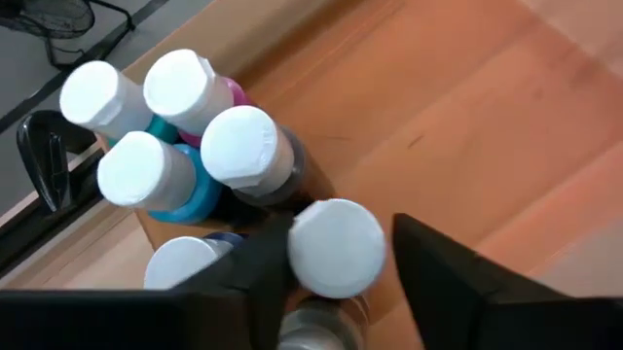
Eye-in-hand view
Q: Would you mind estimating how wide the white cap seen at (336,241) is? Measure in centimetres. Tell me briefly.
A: Approximately 2.7 cm.
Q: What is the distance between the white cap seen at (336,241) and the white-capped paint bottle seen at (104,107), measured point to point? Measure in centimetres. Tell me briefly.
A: Estimated: 10.0 cm.
